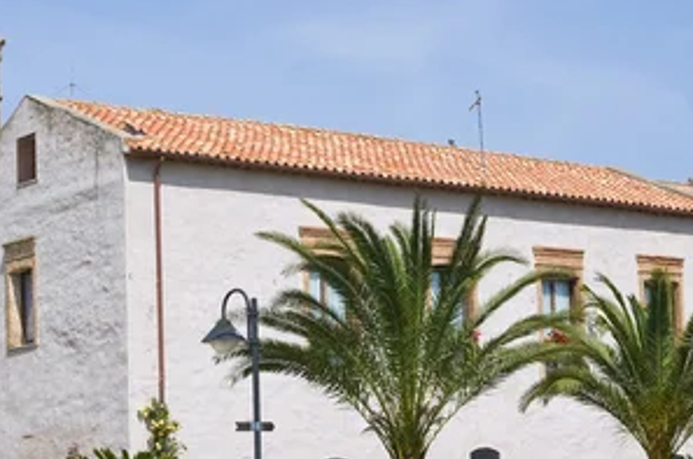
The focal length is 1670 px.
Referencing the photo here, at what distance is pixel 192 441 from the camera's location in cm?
2691

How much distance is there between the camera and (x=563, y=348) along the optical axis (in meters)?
25.4

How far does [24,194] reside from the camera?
98.2 ft

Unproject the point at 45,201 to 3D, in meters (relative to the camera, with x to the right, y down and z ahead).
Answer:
(-5.29, -0.50, 29.21)

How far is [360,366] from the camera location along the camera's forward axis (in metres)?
23.6

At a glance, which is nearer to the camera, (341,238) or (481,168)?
(341,238)

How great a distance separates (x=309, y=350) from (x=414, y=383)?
1.69m

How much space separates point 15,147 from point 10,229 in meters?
1.49

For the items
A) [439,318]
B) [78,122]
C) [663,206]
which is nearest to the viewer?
[439,318]

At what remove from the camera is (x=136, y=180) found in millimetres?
27076

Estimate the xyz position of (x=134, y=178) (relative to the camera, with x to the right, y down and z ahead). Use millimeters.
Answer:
(-3449, -837, 27060)

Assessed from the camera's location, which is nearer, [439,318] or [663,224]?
[439,318]

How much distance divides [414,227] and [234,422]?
18.9 ft

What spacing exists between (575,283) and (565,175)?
3016 mm

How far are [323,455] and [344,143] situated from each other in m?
6.39

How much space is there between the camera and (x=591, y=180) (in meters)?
34.9

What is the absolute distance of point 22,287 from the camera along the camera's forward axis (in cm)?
3019

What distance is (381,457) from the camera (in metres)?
29.1

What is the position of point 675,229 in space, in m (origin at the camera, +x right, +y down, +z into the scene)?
(6.71, 0.01, 34.58)

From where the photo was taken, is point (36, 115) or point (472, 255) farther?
point (36, 115)

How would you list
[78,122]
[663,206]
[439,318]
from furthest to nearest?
[663,206] > [78,122] > [439,318]

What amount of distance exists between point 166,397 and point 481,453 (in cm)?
663

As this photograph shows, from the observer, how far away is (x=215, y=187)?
2794cm
